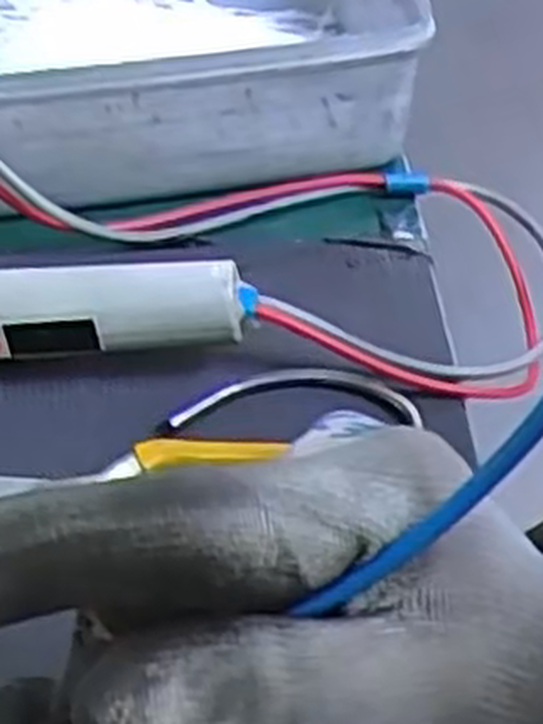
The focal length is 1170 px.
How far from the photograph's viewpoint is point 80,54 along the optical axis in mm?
610

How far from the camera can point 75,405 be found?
1.460 ft

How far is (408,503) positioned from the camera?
0.202 metres

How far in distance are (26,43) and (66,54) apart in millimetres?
23

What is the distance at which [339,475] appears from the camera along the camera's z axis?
8.00 inches

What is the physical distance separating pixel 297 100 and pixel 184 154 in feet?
0.171

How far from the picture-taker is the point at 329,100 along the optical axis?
1.648ft

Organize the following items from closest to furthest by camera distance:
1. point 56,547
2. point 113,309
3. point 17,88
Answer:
point 56,547, point 113,309, point 17,88

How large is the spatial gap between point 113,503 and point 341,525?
0.126 ft

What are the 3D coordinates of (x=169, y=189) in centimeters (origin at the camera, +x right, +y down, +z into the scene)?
(-4.3, -7.3, 51.9)

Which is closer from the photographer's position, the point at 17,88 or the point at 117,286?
the point at 117,286

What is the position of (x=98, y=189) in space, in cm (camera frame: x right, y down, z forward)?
(-7.2, -7.1, 50.8)

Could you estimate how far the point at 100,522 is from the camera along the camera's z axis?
189 millimetres

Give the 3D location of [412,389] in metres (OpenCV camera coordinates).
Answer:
(0.052, 0.010, 0.435)

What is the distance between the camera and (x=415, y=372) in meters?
0.435

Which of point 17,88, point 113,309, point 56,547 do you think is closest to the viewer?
point 56,547

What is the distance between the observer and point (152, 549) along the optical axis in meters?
0.189

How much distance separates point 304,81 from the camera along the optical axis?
1.611ft

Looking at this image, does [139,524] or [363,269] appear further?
[363,269]

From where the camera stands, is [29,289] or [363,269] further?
[363,269]

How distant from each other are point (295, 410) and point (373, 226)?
4.42 inches

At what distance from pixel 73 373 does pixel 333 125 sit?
163mm
